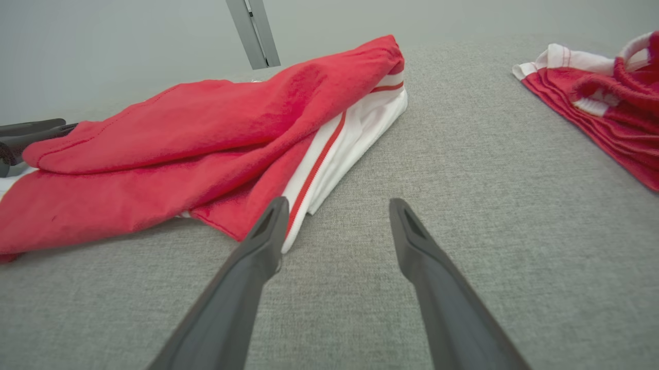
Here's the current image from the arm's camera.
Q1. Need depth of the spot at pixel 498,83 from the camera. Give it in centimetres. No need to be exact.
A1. 22 cm

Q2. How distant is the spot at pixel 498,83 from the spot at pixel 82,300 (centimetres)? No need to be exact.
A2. 34 cm

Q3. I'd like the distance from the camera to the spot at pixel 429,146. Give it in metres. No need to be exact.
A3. 0.17 m

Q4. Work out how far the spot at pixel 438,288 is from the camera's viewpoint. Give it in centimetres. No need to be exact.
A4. 7 cm

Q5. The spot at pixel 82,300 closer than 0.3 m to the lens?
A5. Yes

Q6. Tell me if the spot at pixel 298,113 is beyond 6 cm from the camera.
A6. Yes

